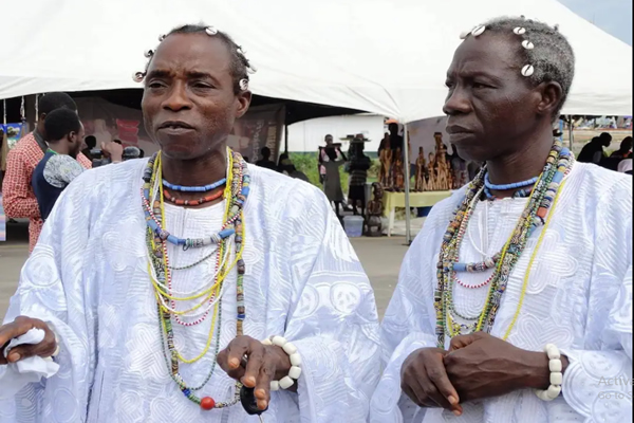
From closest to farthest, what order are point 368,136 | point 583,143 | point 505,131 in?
point 505,131 → point 583,143 → point 368,136

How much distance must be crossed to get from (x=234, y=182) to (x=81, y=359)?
0.68 meters

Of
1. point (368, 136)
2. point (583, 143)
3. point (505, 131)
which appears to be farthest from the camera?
point (368, 136)

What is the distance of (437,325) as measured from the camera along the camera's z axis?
2291 millimetres

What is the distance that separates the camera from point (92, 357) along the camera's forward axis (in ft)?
7.79

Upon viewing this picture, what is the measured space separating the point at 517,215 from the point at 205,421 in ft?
3.38

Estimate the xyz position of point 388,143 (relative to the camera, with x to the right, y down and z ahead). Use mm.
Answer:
(1177, -1125, 13586)

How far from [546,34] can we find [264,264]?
102cm

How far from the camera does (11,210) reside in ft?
17.4

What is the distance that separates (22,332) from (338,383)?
86cm

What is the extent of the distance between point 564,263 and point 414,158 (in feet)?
41.4

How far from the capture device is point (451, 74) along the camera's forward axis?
225 centimetres

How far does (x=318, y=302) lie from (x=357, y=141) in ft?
43.2

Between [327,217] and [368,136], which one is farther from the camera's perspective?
[368,136]

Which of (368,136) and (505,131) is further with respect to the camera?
(368,136)

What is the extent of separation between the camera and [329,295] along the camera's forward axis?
2.36m

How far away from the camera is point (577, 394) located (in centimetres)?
196

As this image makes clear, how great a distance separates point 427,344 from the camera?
7.52 feet

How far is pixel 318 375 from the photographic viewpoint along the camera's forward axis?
7.39ft

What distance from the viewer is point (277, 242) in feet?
7.93

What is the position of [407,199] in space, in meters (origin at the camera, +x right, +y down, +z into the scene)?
(1.27, -0.17, 11.59)

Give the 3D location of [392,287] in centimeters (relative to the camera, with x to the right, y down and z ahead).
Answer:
(78, 78, 846)

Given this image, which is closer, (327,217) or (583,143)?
(327,217)
